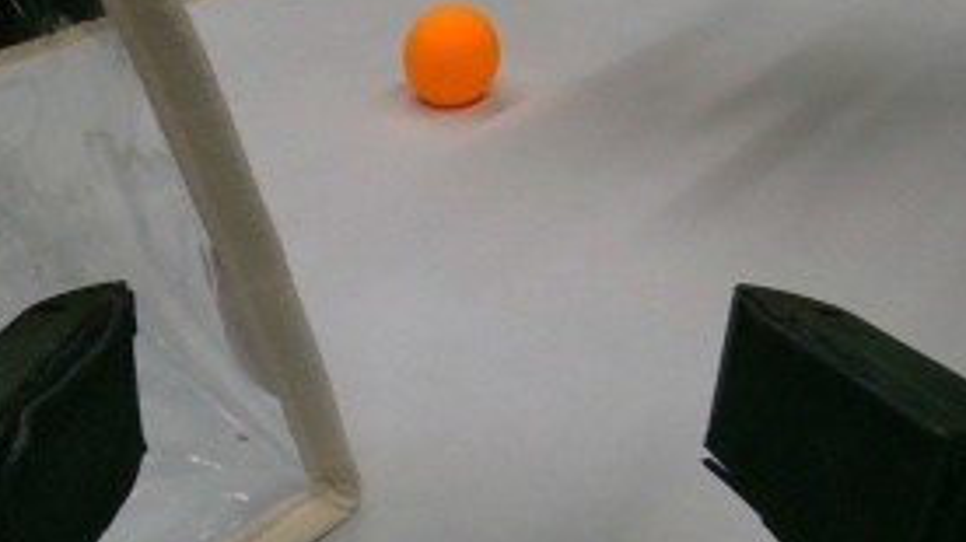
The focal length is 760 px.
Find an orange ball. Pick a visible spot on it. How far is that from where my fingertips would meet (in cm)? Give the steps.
Where the fingertips would meet: at (442, 339), depth ≈ 11.2 cm
Orange ball: at (453, 36), depth ≈ 30.2 cm
Forward = object depth − fingertip depth = 30.2 − 11.2 = 19.0 cm
Right of the fingertips ≈ 2.1 cm
Down from the fingertips ≈ -11.7 cm
Straight-line distance = √(forward² + right² + down²) = √(19.0² + 2.1² + (-11.7)²) = 22.4 cm
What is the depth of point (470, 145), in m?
0.29
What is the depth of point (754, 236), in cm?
23.5
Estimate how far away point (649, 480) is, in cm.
16.7
